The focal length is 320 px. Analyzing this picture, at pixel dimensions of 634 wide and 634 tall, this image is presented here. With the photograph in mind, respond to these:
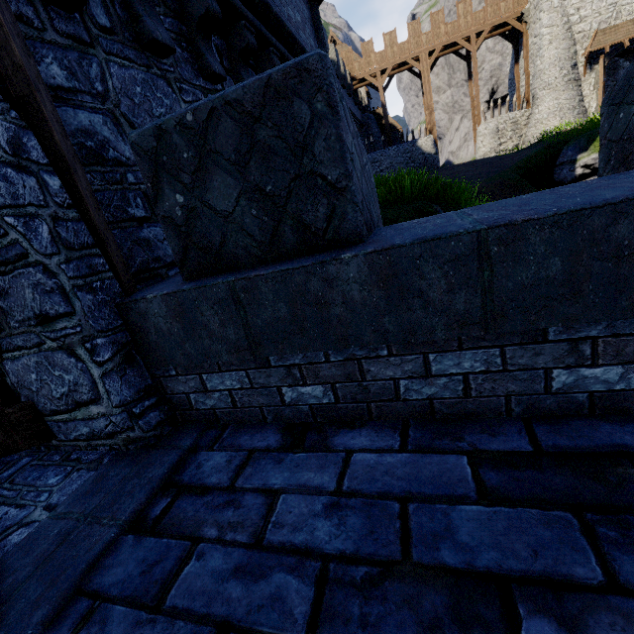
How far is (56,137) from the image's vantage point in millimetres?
1974

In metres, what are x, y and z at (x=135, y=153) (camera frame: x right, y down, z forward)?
(-1.16, -1.05, 2.02)

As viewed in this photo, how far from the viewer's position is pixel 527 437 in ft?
5.24

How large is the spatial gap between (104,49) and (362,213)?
2690mm

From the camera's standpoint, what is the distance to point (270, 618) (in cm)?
113

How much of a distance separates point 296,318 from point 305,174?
0.82m

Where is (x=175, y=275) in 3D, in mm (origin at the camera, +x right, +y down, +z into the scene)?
(-1287, -375, 2891)

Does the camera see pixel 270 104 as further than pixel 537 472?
Yes

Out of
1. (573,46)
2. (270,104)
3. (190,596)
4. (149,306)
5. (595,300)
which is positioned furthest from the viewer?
(573,46)

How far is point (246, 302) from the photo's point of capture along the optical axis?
190 centimetres

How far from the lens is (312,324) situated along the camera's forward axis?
1.84m

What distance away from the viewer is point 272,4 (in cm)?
526

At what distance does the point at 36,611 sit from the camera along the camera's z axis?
1339 mm

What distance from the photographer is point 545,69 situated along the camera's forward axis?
2402 centimetres

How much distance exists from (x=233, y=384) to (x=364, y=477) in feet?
3.50

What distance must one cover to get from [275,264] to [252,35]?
4.73m

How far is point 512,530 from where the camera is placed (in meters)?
1.20

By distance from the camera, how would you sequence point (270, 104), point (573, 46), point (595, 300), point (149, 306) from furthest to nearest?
point (573, 46)
point (149, 306)
point (270, 104)
point (595, 300)

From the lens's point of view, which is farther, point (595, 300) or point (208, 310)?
point (208, 310)

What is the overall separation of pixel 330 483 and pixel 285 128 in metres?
1.90

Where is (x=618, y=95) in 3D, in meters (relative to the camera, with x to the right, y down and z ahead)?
(1.95, -1.43, 2.05)

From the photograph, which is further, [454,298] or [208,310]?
[208,310]

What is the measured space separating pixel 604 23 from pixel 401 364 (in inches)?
1394
